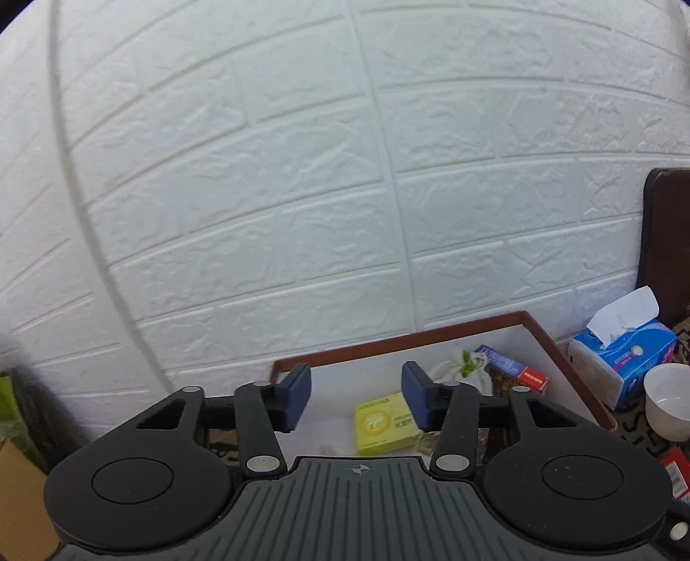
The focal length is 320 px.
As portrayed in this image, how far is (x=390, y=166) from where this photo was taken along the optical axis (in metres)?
0.258

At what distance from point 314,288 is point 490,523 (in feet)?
0.909

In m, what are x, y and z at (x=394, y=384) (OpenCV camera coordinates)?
(0.041, 0.103, 0.353)

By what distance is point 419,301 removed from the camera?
1.044ft

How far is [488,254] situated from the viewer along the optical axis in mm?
297

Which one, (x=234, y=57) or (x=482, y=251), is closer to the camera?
(x=234, y=57)

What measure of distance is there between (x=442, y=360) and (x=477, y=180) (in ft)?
0.623

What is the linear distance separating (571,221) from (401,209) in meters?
0.187

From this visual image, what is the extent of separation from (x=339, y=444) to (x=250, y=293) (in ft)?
0.625

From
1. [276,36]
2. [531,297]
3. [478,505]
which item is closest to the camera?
[478,505]

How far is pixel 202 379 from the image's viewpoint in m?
0.359

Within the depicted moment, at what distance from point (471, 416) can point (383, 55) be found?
26.5 cm

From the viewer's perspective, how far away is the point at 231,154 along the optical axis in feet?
0.810

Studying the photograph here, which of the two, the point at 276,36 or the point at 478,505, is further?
the point at 276,36

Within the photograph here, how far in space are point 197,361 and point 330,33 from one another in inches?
14.55

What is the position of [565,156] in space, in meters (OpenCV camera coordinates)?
(0.206, -0.135, 0.251)

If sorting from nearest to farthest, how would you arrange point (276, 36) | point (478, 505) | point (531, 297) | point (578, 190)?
point (478, 505) → point (276, 36) → point (578, 190) → point (531, 297)

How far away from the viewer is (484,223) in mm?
283

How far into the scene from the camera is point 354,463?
0.063 metres

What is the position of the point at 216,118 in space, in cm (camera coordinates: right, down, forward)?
(-12.2, -15.0, 23.0)

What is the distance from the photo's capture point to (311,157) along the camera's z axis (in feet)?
0.828

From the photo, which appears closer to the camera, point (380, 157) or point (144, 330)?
point (380, 157)

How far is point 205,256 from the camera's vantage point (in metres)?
0.289
